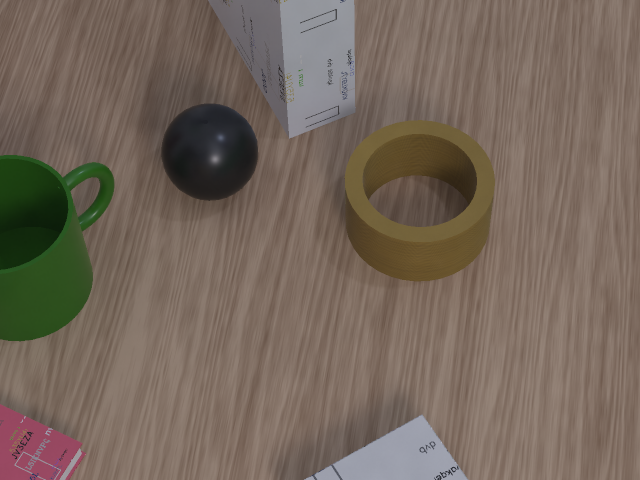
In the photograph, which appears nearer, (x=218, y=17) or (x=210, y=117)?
(x=210, y=117)

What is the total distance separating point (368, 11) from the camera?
3.740 ft

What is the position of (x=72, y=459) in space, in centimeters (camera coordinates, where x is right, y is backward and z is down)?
(-15.4, -93.1, 13.6)

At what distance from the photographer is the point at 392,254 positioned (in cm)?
98.5

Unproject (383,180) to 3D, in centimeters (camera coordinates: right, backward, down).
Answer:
(4.4, -104.6, -4.2)

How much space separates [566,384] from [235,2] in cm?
35.7

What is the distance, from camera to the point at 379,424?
94.8 centimetres

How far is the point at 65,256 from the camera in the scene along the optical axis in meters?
0.946

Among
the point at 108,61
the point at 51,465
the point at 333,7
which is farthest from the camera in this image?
the point at 108,61

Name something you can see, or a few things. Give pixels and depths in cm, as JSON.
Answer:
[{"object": "ball", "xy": [209, 151], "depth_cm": 99.5}]

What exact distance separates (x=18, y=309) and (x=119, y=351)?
7.2 centimetres

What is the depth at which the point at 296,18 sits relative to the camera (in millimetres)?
974

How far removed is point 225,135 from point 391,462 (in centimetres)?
24.9

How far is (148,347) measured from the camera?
3.227ft

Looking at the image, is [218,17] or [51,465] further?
[218,17]

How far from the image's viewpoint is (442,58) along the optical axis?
1.112m

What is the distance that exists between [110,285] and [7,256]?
75mm

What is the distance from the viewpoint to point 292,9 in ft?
3.167
